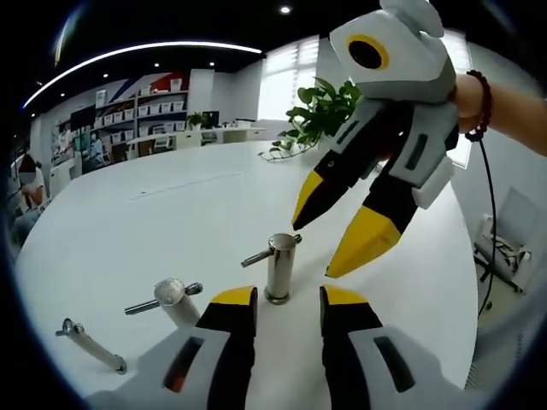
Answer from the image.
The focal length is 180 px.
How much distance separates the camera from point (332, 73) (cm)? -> 213.2
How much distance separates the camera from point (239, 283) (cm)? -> 16.3
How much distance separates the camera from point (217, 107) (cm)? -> 450.3
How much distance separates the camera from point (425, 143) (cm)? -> 7.2
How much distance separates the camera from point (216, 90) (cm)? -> 424.9
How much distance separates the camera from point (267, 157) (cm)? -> 67.5
